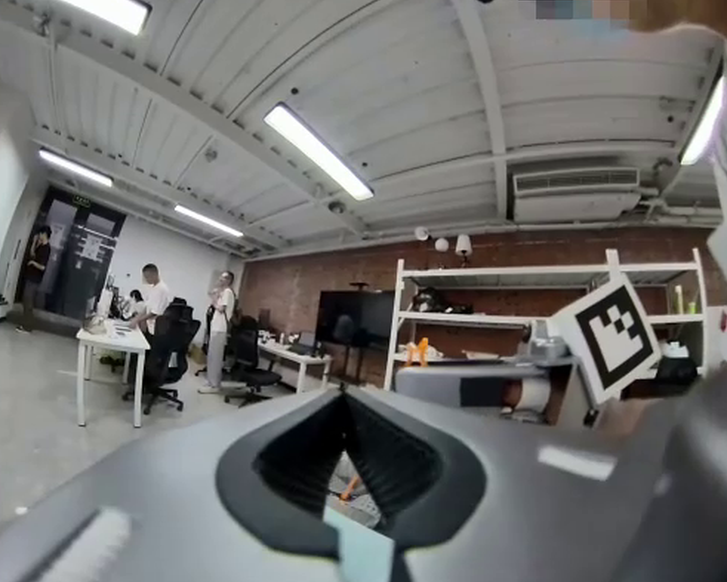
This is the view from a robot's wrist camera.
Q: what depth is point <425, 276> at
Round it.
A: 225 centimeters
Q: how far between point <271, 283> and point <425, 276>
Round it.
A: 336 centimeters
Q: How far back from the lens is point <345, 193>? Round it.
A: 249 centimeters
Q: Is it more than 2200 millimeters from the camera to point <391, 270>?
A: yes
